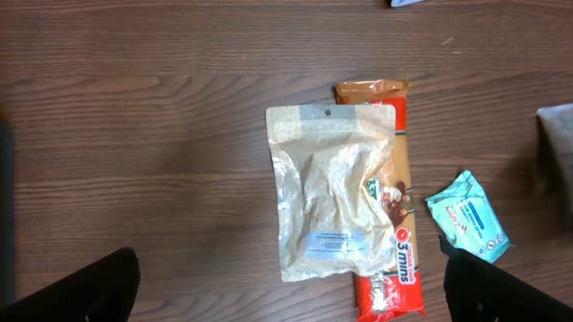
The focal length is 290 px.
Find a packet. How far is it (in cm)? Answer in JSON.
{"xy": [460, 207], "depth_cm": 39.5}
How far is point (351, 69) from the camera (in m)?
0.392
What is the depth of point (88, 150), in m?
0.355
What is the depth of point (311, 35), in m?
0.384
